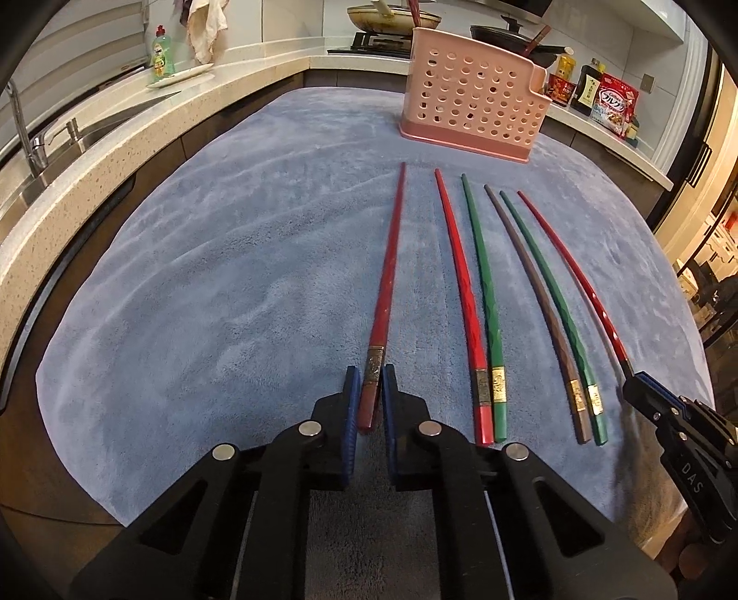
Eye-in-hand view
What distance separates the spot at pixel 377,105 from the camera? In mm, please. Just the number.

384

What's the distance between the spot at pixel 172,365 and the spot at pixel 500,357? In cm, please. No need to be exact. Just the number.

18

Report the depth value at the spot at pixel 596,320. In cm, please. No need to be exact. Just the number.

17

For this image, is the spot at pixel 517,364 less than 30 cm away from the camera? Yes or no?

yes

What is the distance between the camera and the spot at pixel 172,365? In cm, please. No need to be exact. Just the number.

12

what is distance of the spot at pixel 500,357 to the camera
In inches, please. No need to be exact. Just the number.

6

